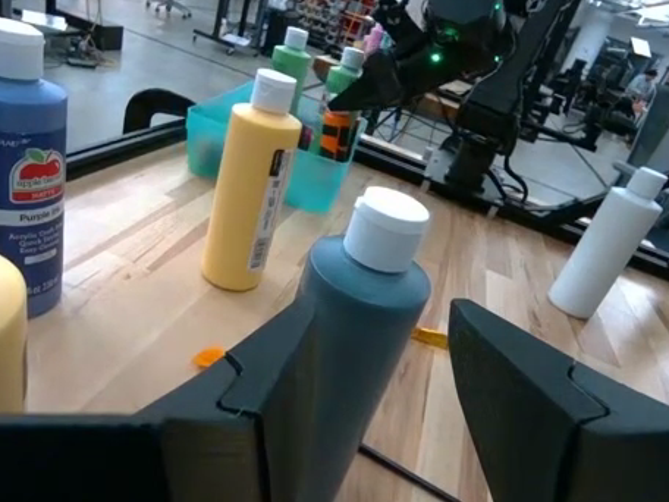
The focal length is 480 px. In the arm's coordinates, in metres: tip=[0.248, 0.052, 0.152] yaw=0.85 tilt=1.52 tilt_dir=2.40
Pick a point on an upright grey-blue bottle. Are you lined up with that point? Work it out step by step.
Upright grey-blue bottle: pixel (363, 322)
Spot straight below the gripper: below the picture
Offset right in the picture ≈ 0.006 m
Offset up in the picture ≈ 0.049 m
Picture right, in the arm's axes = (cos(yaw), sin(yaw)) = (cos(0.85), sin(0.85)) = (0.660, 0.751)
Picture up, in the arm's axes = (-sin(yaw), cos(yaw)) = (-0.751, 0.660)
Move = offset right * picture right + offset up * picture up = 0.006 * (0.660, 0.751) + 0.049 * (-0.751, 0.660) = (-0.033, 0.037) m
Goal = tip + move = (0.248, 0.052) + (-0.033, 0.037) = (0.215, 0.089) m
Length of the move = sqrt((-0.033)^2 + 0.037^2) = 0.050 m
Lined up (within 0.02 m)? 0.050 >= 0.02, so no
